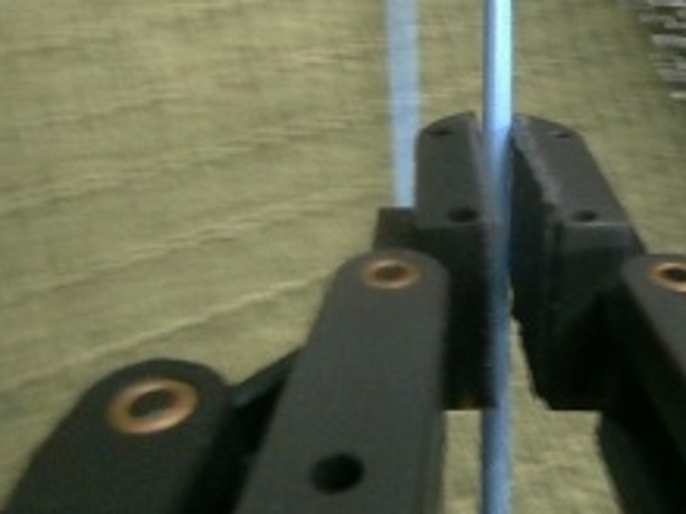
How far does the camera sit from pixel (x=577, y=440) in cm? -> Approximately 19.9 cm.
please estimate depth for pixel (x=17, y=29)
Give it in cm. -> Approximately 21.4 cm.
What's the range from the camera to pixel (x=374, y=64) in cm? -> Approximately 23.1 cm.
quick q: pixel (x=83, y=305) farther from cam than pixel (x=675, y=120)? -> No.
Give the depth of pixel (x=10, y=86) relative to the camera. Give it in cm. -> Approximately 20.9 cm.
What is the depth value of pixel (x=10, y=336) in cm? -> Approximately 18.7 cm.
